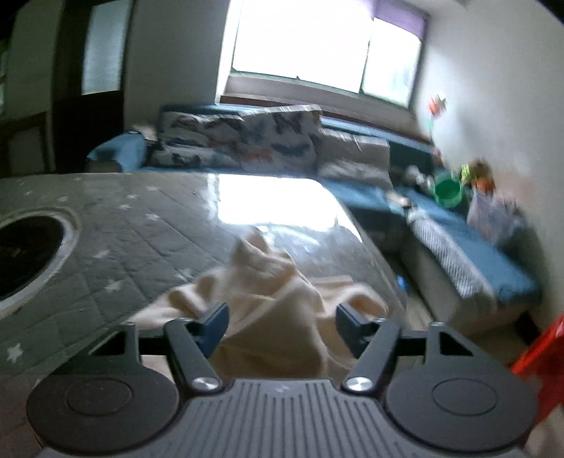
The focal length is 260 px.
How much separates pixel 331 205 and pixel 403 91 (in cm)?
289.1

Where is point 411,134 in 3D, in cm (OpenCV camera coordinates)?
(129.0, -111.4, 223.5)

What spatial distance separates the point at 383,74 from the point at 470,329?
2683 mm

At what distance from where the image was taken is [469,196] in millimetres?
1543

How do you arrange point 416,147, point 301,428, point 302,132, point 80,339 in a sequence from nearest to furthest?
point 301,428, point 80,339, point 302,132, point 416,147

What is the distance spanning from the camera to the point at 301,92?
229.5 centimetres

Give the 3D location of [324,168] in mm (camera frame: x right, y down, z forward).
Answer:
(291, -538, 1778)

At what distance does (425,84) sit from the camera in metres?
2.186

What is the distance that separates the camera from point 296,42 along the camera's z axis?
2092mm

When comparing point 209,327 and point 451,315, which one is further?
point 451,315

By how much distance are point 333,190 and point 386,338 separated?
5.127 ft

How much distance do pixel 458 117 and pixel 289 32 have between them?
1858 millimetres

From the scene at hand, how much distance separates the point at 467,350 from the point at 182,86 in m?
2.206

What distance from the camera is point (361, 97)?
239.6 cm

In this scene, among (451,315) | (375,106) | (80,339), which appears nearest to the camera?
(80,339)

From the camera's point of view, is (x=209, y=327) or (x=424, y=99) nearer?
(x=209, y=327)

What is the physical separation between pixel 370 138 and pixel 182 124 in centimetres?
143.8

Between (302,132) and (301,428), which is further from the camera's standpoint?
(302,132)

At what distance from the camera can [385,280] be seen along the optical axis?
1.117 ft

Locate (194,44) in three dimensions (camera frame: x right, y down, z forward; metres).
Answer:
(-0.679, -1.536, 1.474)

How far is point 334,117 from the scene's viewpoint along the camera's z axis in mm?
2086

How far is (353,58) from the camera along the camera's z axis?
2.217m

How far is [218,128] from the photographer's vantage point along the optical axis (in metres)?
1.647
